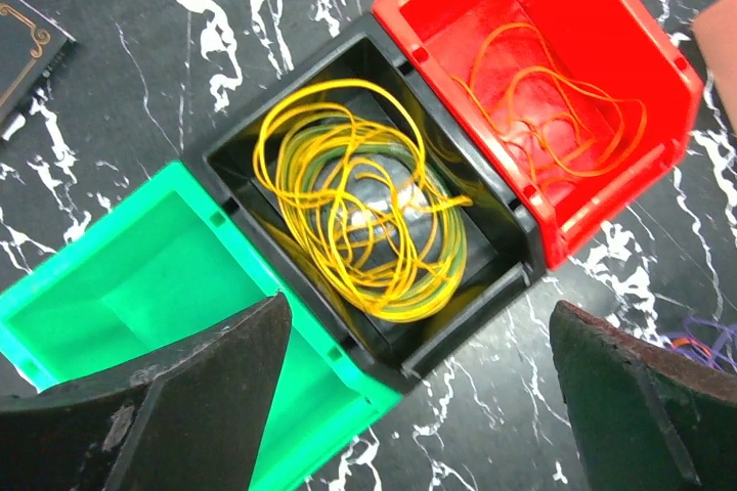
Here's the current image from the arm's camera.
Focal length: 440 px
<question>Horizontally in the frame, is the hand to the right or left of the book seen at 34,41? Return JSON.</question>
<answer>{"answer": "right"}</answer>
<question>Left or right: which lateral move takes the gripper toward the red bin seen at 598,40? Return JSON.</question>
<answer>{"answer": "right"}</answer>
